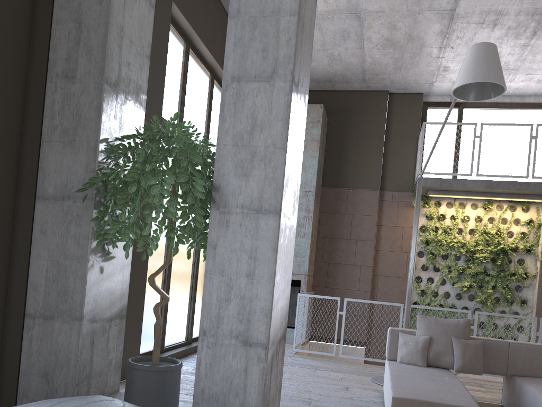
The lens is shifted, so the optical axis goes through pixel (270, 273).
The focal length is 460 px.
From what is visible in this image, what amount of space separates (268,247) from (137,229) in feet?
2.43

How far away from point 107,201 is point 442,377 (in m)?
3.38

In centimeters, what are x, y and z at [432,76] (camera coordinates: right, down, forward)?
(293, -358, 843)

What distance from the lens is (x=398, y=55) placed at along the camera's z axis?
7788 millimetres

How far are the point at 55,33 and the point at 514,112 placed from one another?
343 inches

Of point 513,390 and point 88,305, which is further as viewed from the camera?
point 513,390

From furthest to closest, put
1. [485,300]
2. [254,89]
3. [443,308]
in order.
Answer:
[485,300] > [443,308] > [254,89]

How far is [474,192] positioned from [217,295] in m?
7.20

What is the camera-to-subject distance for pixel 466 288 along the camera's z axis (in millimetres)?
8887

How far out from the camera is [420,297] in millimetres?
9210

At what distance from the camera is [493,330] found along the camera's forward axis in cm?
891

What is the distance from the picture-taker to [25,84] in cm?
287

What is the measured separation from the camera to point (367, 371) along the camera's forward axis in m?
6.76

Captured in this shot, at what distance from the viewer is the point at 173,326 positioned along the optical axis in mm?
6601

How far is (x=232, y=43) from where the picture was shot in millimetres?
2593

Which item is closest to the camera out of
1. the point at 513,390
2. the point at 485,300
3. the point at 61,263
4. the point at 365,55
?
the point at 61,263

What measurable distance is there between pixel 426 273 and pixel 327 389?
15.5ft

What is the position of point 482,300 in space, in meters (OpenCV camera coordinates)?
(4.05, 0.52, 8.88)

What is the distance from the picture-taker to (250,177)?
255 cm

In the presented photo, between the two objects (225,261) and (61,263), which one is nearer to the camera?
(225,261)

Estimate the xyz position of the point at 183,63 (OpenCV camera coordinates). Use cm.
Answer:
(-114, -275, 610)

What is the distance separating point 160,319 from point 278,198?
43.1 inches

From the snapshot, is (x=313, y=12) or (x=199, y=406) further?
(x=313, y=12)
